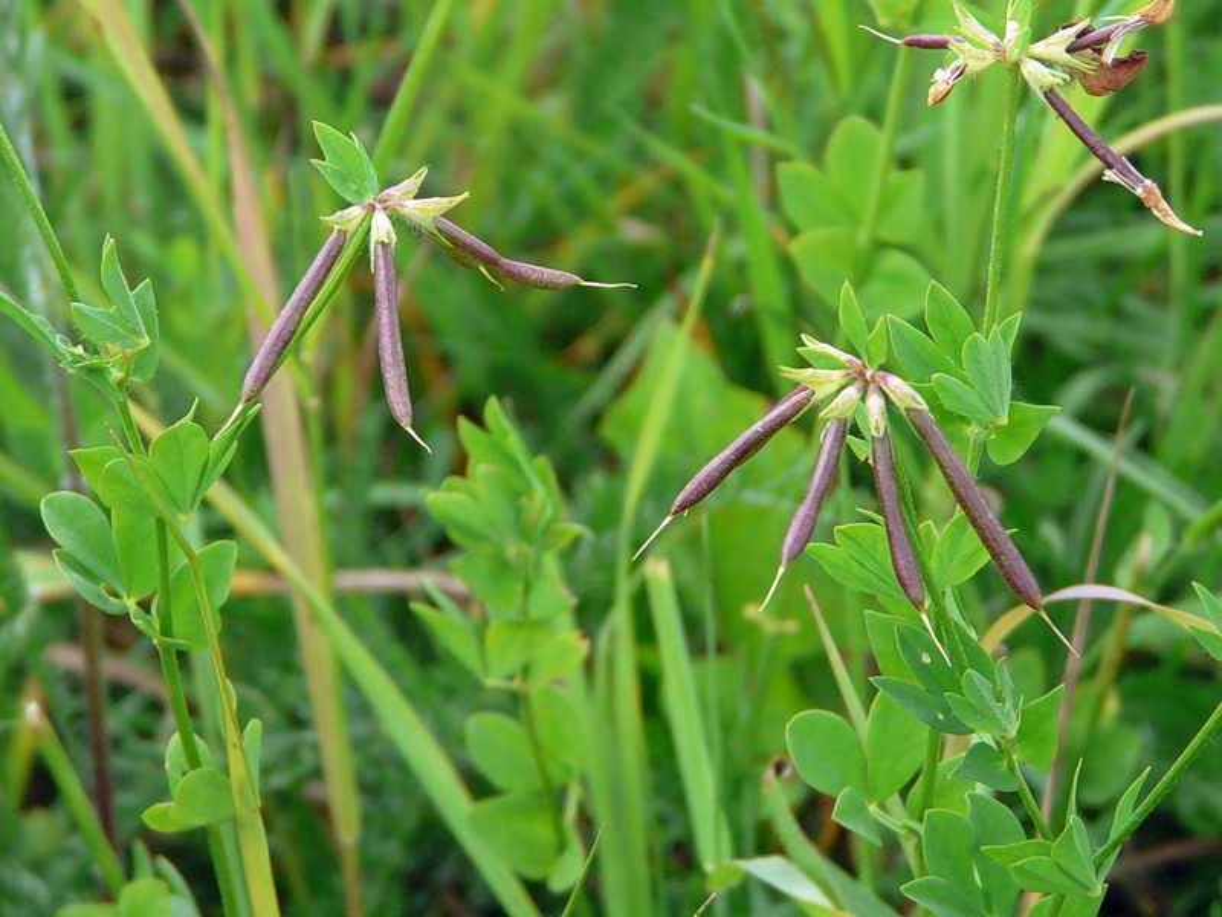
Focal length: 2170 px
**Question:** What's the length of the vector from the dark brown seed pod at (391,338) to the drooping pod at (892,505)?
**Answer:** 5.3 cm

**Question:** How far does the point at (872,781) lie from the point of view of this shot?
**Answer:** 26.8 cm

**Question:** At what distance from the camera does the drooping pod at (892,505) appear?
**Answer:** 21.6 cm

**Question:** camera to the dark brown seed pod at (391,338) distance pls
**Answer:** 22.0 cm

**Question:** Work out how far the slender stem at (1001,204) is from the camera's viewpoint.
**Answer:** 22.9 cm

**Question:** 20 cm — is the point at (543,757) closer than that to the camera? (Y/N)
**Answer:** N

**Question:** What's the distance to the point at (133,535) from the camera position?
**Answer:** 25.9 cm

